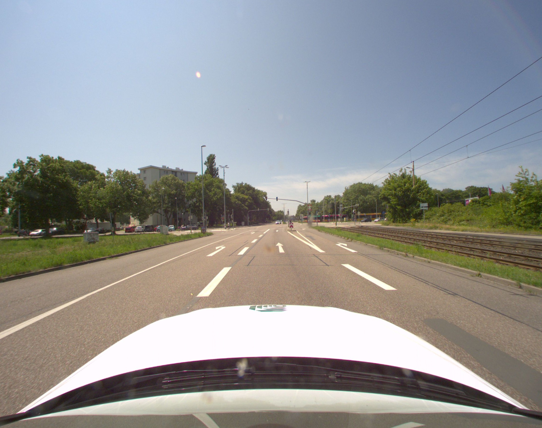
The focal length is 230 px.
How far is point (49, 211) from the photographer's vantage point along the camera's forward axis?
114ft

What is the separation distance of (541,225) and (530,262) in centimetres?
1696

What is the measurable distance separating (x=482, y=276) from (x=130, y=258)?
13.9 m

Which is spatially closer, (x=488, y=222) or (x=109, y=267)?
(x=109, y=267)

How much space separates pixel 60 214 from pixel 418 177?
6239cm

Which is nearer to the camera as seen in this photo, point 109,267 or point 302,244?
point 109,267

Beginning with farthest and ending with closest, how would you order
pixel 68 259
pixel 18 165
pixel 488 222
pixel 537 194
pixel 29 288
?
pixel 18 165, pixel 488 222, pixel 537 194, pixel 68 259, pixel 29 288

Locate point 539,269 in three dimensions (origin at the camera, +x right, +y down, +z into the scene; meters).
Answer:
(8.16, 1.67, 7.11)

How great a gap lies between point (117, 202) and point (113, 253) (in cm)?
2828

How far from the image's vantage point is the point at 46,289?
5.82m

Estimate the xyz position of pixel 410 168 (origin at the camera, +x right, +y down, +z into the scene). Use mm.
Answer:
(24483, -7982, 40872)

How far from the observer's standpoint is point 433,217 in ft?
111

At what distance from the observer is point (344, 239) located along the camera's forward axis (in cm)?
1835

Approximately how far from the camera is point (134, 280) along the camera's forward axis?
6281 mm

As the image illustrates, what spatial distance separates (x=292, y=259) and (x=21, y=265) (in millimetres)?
10348

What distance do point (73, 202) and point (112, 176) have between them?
9.01m

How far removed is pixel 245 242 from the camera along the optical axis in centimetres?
1727

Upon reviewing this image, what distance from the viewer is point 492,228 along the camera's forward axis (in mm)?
23611

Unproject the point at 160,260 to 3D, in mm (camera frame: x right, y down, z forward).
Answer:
(-4883, 2044, 9779)

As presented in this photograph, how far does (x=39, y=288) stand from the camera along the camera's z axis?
5.95 m

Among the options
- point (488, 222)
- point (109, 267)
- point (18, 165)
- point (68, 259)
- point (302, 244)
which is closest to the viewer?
point (109, 267)

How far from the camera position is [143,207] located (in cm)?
3784

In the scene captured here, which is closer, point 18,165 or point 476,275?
point 476,275
